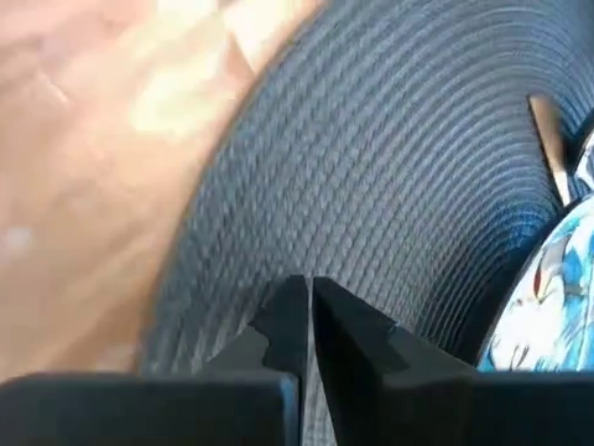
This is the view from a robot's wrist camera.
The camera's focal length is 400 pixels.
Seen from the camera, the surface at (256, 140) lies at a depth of 9.5cm.
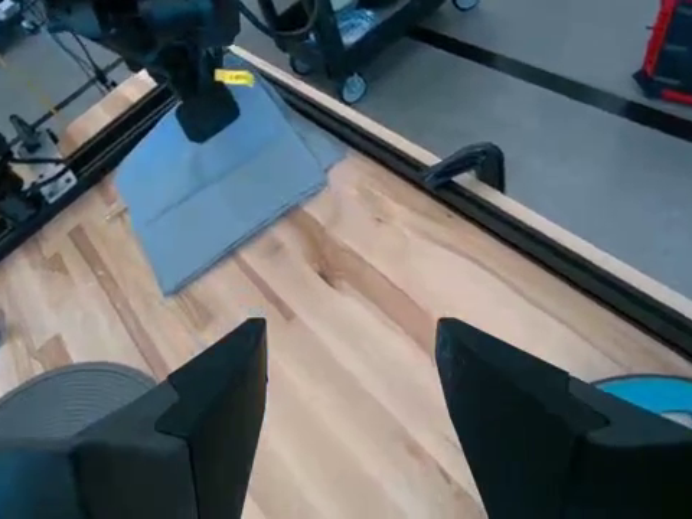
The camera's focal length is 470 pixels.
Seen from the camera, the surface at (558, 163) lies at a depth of 144.5cm.
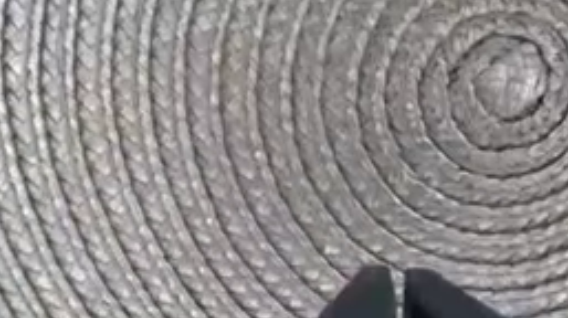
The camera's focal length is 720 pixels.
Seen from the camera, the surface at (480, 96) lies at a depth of 11.6cm.
